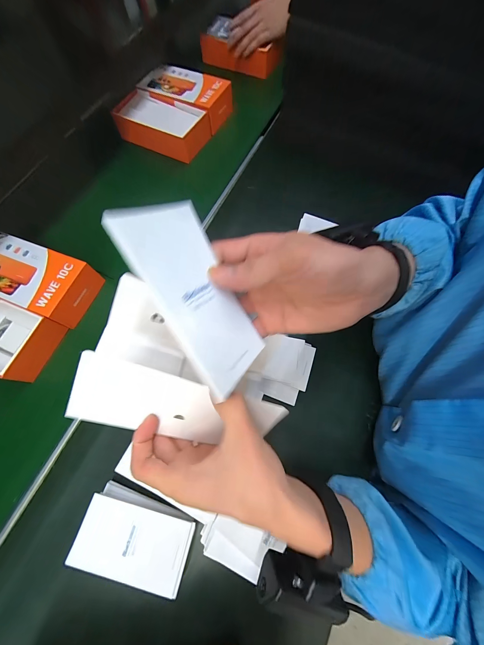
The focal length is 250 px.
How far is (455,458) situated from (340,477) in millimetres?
108

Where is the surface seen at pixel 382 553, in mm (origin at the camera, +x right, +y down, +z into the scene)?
(115, 191, 208)

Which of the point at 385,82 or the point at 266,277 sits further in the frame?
the point at 385,82

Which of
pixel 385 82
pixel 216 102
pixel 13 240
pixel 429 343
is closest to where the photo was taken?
pixel 429 343

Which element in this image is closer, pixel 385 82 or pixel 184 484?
pixel 184 484

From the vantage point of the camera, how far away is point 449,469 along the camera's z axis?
217 mm

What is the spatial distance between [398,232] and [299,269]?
0.507 ft

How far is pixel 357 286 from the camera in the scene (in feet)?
0.590

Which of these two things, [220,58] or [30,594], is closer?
[30,594]

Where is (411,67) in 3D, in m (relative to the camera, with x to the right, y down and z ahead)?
(0.240, -0.361, 0.357)

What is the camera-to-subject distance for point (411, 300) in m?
0.257

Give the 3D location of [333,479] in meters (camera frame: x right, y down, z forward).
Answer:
(0.099, 0.170, 0.273)

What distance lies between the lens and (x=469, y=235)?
0.252 meters

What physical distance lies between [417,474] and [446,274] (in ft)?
0.646

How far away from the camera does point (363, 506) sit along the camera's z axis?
0.233 m

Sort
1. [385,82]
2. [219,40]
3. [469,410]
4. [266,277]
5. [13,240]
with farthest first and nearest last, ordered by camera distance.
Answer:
[219,40]
[13,240]
[385,82]
[469,410]
[266,277]

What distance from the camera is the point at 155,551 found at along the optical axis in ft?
0.913

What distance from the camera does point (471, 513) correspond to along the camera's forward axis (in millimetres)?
199

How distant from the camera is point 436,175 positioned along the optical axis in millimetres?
468

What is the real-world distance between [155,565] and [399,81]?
0.700m

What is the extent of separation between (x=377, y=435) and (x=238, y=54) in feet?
2.871

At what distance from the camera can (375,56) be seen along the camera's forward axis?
377 millimetres

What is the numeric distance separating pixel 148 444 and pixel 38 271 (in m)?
0.346
